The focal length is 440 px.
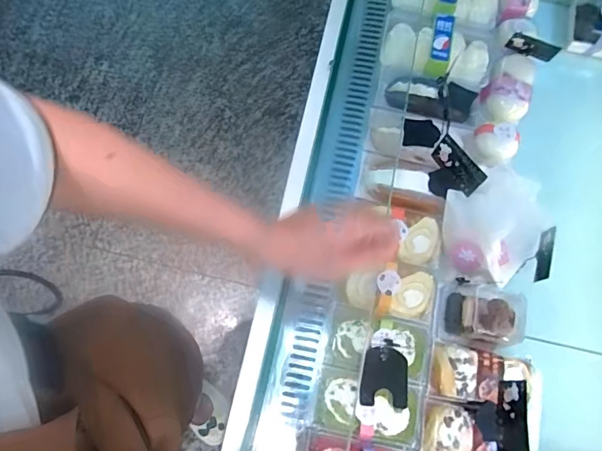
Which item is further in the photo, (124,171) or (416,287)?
(416,287)

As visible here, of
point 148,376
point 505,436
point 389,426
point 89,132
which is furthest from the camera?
point 389,426

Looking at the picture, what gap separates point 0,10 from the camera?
164.9cm

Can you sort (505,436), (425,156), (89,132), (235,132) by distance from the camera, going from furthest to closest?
(235,132) → (425,156) → (505,436) → (89,132)

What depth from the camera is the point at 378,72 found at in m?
0.81

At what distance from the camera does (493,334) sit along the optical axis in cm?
64.4

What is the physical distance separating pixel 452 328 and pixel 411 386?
111 millimetres

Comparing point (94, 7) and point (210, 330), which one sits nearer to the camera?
point (210, 330)

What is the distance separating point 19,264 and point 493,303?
1336mm

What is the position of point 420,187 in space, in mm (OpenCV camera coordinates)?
(199, -63, 729)

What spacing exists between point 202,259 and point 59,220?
48.6 cm

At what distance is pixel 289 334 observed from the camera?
2.290ft

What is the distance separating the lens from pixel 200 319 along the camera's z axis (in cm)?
132.7

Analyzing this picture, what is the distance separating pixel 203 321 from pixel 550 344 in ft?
3.05

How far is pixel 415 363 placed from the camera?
26.48 inches

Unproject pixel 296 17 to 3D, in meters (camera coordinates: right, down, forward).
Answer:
(-0.016, -0.798, 1.682)

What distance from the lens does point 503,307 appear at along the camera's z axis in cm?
64.2

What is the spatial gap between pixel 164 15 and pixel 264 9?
38.1 cm

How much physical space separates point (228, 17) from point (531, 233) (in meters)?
1.41

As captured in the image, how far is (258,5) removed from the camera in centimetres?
168.0

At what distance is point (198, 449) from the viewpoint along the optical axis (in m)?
1.20

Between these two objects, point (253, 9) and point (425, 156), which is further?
point (253, 9)

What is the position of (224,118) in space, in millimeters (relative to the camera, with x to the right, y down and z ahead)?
(-266, -375, 1529)
